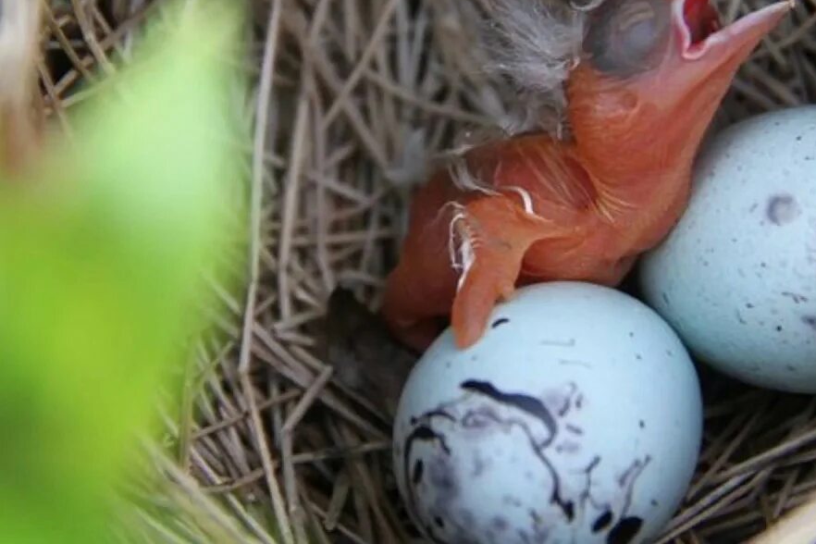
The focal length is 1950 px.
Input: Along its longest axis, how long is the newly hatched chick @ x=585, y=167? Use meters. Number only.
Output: 0.034
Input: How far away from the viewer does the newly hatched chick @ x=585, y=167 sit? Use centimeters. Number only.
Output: 13.6
